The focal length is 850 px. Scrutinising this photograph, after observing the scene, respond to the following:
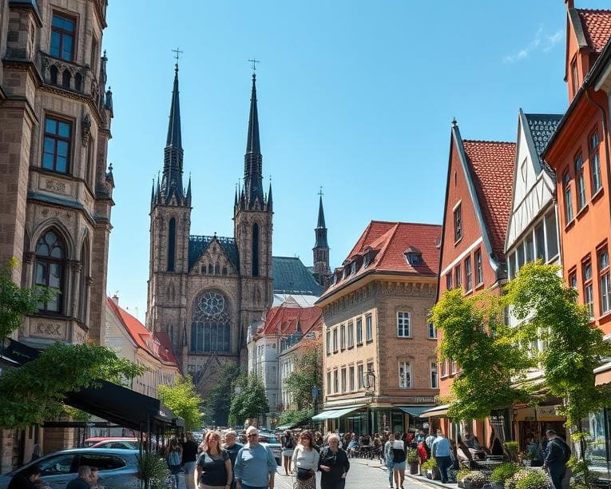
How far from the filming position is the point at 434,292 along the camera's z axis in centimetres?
5471

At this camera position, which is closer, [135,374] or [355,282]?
[135,374]

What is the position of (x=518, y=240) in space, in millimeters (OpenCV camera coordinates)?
(7517, -155, 29835)

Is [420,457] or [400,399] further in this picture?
[400,399]

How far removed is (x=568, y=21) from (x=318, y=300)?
43290mm

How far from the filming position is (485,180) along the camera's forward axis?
36.9 m

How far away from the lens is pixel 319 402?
79198 millimetres

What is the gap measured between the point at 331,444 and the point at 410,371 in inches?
1536

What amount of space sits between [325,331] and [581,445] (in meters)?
48.9

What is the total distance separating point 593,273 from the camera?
21.0m

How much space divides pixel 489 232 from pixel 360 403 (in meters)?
24.8

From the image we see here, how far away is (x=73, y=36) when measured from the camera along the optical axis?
26.3 m

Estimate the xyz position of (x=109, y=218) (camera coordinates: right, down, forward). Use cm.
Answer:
(-720, -95, 3154)

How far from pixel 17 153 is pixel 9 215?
4.90ft

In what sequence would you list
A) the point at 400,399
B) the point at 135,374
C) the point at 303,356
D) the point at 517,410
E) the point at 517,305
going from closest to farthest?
the point at 135,374
the point at 517,305
the point at 517,410
the point at 400,399
the point at 303,356

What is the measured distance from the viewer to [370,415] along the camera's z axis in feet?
177

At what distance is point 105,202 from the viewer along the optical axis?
31552 mm

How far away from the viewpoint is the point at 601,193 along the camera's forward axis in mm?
20256

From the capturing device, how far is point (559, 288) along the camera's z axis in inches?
710

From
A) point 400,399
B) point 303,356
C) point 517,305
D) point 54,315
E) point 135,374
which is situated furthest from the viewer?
point 303,356

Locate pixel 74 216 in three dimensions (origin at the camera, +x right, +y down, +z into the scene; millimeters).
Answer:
(-6625, -788, 24728)

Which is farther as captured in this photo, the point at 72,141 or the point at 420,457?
the point at 420,457

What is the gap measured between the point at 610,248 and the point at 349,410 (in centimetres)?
3672
